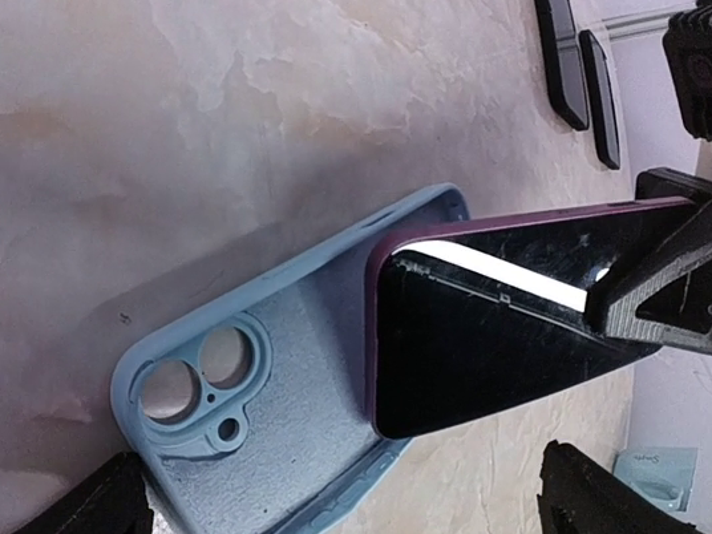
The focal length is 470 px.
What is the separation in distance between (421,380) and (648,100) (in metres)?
0.745

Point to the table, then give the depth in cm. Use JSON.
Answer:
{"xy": [177, 88], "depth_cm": 10.8}

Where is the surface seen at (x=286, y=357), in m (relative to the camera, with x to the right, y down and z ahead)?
(-0.020, 0.026, 0.131)

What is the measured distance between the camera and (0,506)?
72 mm

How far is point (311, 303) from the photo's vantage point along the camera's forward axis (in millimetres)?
138

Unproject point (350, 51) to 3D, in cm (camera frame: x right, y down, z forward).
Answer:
(-0.2, -7.7, 15.6)

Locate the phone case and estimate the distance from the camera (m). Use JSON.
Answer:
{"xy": [270, 458], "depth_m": 0.125}

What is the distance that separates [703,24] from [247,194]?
177 mm

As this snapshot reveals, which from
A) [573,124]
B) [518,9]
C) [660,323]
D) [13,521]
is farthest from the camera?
[573,124]

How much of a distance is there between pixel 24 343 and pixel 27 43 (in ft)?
0.217

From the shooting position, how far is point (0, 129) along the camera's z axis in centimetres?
7.6

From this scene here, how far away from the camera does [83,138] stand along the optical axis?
0.296 feet

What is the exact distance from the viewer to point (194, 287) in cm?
11.2

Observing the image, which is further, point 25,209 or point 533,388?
point 533,388

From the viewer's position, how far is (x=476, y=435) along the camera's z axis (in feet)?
0.714

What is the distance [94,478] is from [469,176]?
19.4cm

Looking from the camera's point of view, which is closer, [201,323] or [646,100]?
[201,323]

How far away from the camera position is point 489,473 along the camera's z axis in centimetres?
23.0

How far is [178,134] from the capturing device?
108 mm
